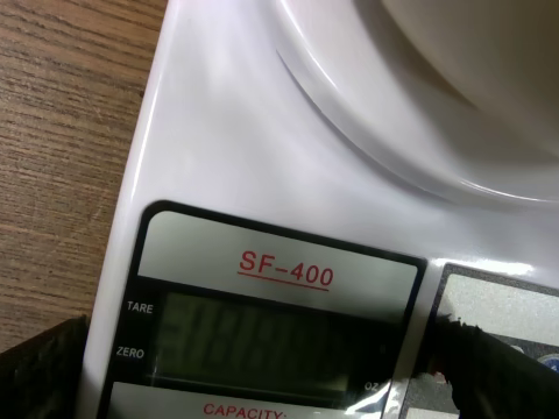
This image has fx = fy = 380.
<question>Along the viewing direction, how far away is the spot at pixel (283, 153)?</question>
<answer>8.5 centimeters.</answer>
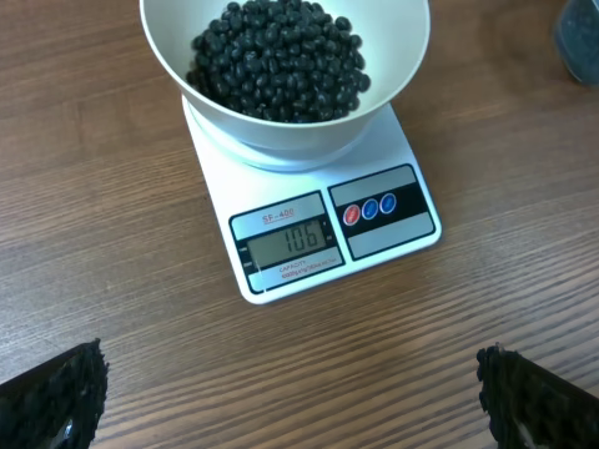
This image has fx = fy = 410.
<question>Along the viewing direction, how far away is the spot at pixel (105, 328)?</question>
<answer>26.9 centimeters.</answer>
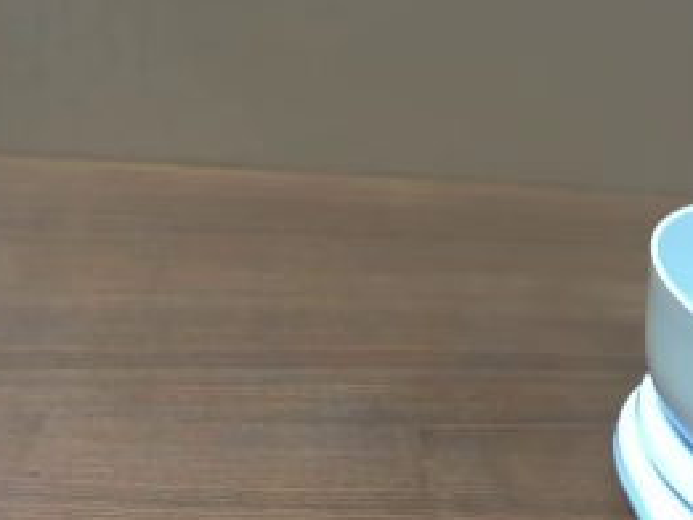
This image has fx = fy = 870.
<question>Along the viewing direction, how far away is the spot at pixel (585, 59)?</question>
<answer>59.9 centimeters.</answer>
